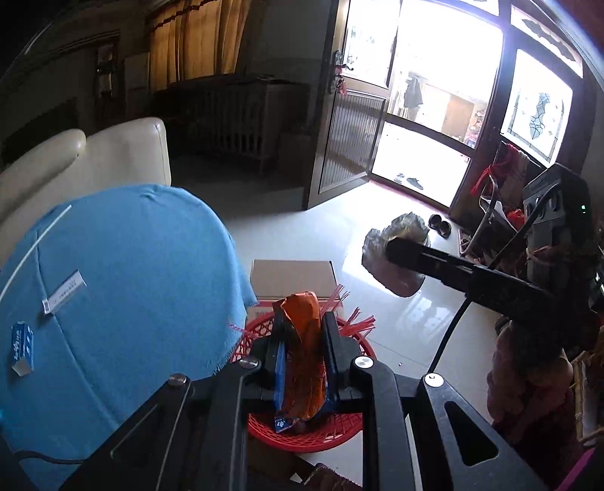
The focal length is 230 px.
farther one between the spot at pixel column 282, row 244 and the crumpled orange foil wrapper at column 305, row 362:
spot at pixel column 282, row 244
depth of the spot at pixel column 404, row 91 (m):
1.7
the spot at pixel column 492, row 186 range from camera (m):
1.2
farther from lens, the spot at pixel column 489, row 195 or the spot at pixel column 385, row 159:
spot at pixel column 385, row 159
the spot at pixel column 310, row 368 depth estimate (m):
0.1
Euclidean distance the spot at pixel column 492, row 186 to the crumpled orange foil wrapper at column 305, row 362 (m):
1.9
